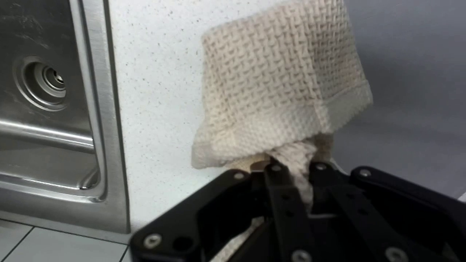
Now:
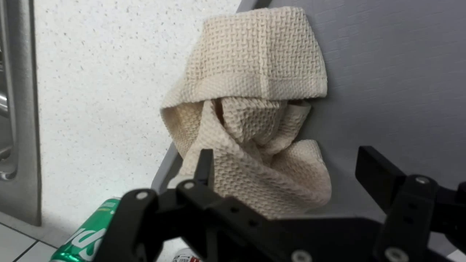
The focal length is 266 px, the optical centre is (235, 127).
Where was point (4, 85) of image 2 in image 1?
[91, 128]
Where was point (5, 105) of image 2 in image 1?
[91, 144]
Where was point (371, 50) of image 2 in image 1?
[396, 51]
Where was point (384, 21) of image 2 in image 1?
[404, 29]
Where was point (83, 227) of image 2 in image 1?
hidden
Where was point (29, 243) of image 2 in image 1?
[123, 249]
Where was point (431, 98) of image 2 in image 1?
[445, 77]
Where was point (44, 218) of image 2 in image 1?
[133, 226]
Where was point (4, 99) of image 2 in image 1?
[90, 139]
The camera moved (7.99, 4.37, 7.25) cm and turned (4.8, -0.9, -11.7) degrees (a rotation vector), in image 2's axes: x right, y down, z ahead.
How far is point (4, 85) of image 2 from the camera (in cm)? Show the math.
Match in image 1: (91, 128)
Lens distortion: small
With the camera's turn undone = (91, 128) rotated by (-4.8, 0.9, 11.7) degrees = (97, 121)
Shift in x = 97 − 4 = 93 px
Pixels from centre = 97 − 235 = -138 px
Depth = (focal length × move right − pixels from centre × move ahead) ÷ shift = (266 × 7.99 − (-138) × 7.25) ÷ 93 = (2125.34 − (-1000.5)) ÷ 93 = 3125.84 ÷ 93 = 33.6 cm
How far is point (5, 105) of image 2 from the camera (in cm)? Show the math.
Match in image 1: (91, 144)
Lens distortion: small
With the camera's turn undone = (91, 144) rotated by (-4.8, 0.9, 11.7) degrees = (93, 137)
Shift in x = 93 − 5 = 88 px
Pixels from centre = 93 − 235 = -142 px
Depth = (focal length × move right − pixels from centre × move ahead) ÷ shift = (266 × 7.99 − (-142) × 7.25) ÷ 88 = (2125.34 − (-1029.5)) ÷ 88 = 3154.84 ÷ 88 = 35.9 cm
